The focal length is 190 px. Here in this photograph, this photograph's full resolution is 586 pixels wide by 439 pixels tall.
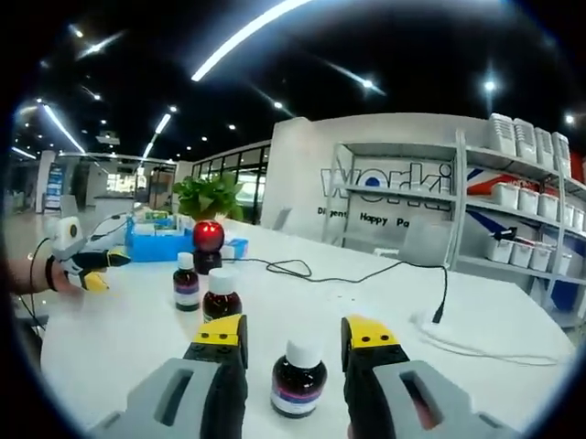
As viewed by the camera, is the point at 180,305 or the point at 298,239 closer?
the point at 180,305

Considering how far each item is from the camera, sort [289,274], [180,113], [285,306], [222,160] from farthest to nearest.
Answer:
1. [222,160]
2. [180,113]
3. [289,274]
4. [285,306]

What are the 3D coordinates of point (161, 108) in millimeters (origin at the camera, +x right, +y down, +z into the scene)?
(-2961, -2498, 2765)

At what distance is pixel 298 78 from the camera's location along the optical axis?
88.77 inches

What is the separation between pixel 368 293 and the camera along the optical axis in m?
0.462

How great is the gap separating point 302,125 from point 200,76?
1885mm

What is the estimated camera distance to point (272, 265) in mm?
603

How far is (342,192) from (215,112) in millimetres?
3148

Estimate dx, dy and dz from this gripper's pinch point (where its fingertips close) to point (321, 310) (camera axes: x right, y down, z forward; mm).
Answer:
(31, 116, 234)

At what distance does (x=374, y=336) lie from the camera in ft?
0.257

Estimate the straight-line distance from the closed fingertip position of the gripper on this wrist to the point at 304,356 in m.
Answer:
0.043

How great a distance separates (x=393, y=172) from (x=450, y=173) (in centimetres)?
79.9

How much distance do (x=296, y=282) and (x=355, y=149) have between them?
2.338 m

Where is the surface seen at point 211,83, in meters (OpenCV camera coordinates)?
(-1.471, -2.357, 2.333)

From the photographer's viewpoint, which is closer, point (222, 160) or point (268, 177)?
point (268, 177)

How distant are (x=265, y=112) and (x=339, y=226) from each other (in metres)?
2.653

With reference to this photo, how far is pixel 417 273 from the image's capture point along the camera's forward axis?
67.4cm

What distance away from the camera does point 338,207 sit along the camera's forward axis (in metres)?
2.724

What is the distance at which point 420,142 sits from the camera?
1689 mm

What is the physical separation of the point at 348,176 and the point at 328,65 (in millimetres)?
1618

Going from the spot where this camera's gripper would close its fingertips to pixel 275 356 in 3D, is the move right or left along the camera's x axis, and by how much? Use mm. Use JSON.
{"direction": "left", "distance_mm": 45}

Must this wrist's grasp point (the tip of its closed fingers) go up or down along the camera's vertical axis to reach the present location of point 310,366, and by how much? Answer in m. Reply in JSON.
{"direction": "down", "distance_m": 0.053}

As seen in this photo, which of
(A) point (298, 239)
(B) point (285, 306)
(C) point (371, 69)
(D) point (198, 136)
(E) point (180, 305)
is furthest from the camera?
(D) point (198, 136)

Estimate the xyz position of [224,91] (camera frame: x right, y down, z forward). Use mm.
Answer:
(-1324, -2337, 2614)

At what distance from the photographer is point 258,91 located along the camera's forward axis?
2632mm

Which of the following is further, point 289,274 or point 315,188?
point 315,188

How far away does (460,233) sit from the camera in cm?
134.2
